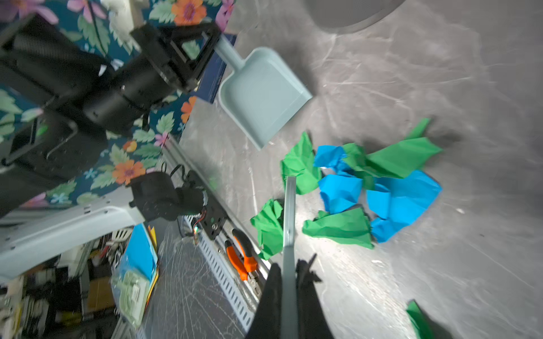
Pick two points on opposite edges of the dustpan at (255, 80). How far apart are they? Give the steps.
Real size: about 12.1 cm
Edge pixels: (223, 108), (281, 58)
Size in pixels = sqrt((281 - 223)^2 + (108 - 58)^2) = 77 px
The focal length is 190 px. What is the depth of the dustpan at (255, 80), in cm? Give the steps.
Distance = focal length * real size / size in pixels = 190 * 12.1 / 77 = 29.9 cm
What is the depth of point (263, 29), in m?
0.462
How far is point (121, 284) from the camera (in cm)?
62.4
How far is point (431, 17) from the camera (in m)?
0.262
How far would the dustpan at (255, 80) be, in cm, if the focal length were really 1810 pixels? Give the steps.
Distance = focal length * real size / size in pixels = 1810 * 12.1 / 77 = 284.4 cm
